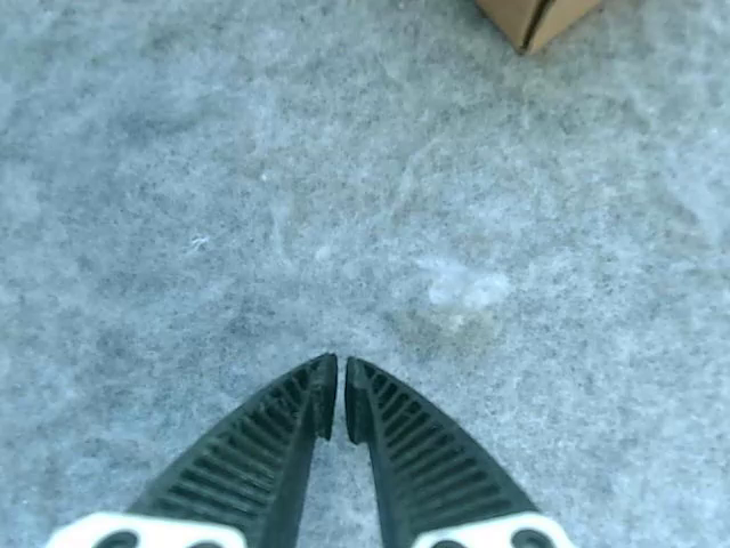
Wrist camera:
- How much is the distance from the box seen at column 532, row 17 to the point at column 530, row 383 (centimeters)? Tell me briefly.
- Roughly 9.5 cm in a straight line.
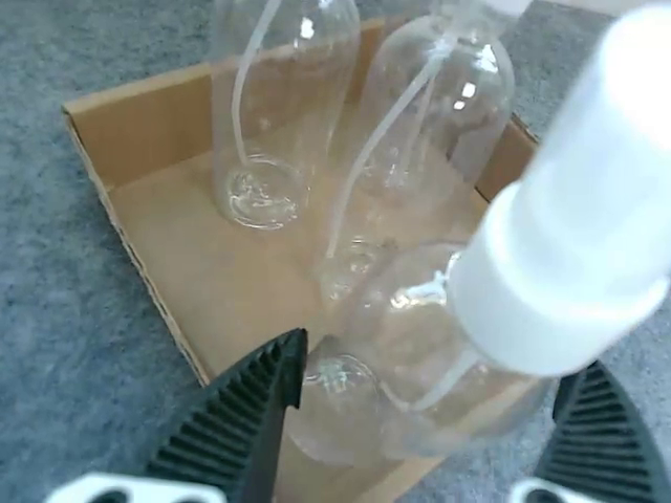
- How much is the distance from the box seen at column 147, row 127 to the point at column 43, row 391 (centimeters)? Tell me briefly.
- Roughly 9.7 cm in a straight line.
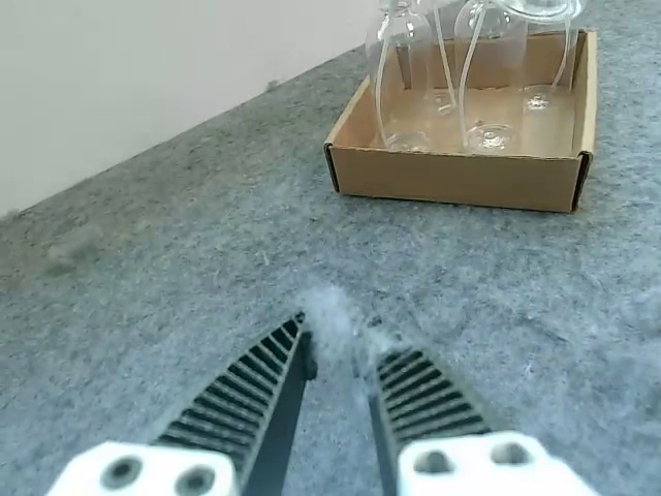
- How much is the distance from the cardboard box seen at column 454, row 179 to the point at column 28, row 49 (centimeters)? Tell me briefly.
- Roughly 34.2 cm in a straight line.
